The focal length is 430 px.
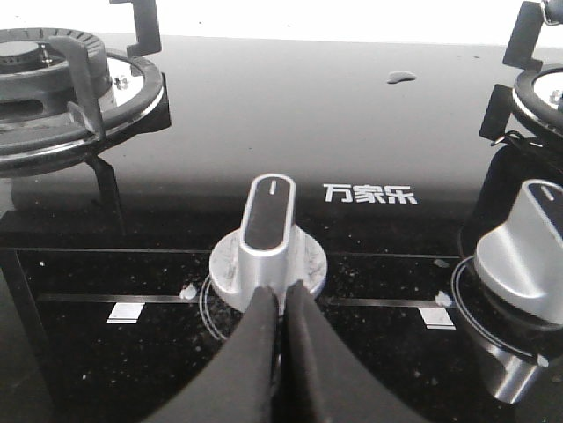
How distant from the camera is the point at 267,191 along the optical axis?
149 millimetres

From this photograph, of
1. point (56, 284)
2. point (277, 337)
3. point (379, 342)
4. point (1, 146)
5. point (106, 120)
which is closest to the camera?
point (277, 337)

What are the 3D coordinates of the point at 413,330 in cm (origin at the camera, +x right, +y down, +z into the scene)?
(4.7, 4.8, 15.4)

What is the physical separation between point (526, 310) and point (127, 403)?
0.132 metres

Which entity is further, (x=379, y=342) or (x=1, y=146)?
(x=1, y=146)

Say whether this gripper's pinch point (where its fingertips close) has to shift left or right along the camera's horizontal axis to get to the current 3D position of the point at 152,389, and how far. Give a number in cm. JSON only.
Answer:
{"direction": "left", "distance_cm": 3.9}

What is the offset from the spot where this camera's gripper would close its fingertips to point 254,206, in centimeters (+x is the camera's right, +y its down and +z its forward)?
(-0.9, -2.9, 2.5)

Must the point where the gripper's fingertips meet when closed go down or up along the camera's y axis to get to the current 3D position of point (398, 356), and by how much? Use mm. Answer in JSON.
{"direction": "down", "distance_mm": 21}

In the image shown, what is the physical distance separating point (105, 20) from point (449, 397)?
549 millimetres

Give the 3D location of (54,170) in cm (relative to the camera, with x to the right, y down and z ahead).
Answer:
(-12.4, -1.3, 23.8)

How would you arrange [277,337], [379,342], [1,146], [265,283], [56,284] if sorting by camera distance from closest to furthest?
[277,337]
[265,283]
[379,342]
[56,284]
[1,146]

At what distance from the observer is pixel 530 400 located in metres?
0.133

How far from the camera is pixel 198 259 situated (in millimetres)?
182

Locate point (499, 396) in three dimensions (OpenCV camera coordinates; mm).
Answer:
(67, 62, 134)

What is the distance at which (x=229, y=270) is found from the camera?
149 millimetres

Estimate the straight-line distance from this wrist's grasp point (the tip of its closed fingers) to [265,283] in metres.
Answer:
0.013

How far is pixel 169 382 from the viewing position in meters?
0.136

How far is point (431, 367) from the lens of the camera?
0.142 metres

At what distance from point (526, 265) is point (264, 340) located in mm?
109

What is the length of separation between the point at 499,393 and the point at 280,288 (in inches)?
3.02

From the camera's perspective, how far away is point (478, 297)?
0.548ft

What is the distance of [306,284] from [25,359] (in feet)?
0.312

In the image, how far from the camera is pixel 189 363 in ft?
0.465

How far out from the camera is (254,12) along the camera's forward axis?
53.1 cm

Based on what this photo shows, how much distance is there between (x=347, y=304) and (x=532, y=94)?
249 millimetres

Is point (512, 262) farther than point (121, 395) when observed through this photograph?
Yes
